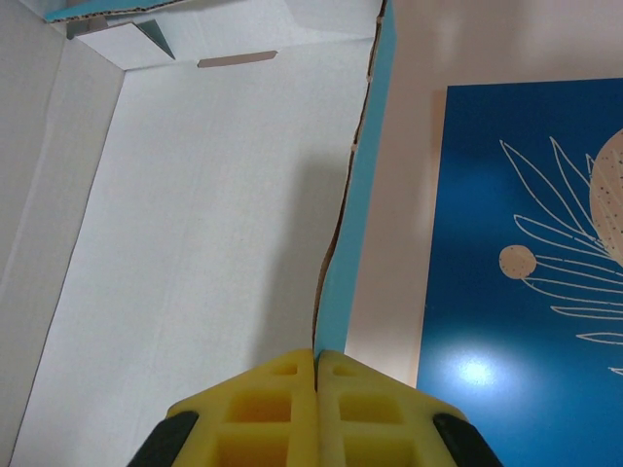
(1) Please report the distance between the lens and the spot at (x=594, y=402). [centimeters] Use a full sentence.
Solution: The spot at (x=594, y=402) is at a depth of 37.5 cm.
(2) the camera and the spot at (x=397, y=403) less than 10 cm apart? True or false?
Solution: True.
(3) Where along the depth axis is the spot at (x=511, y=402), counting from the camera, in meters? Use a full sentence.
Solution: In this image, the depth of the spot at (x=511, y=402) is roughly 0.403 m.
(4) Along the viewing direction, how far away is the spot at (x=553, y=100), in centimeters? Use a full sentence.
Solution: From where the picture was taken, the spot at (x=553, y=100) is about 39.2 cm away.
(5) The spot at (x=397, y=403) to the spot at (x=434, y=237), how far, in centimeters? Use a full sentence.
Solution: The actual distance between the spot at (x=397, y=403) and the spot at (x=434, y=237) is close to 38.8 cm.
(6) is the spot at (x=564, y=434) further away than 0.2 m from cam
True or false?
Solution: True.
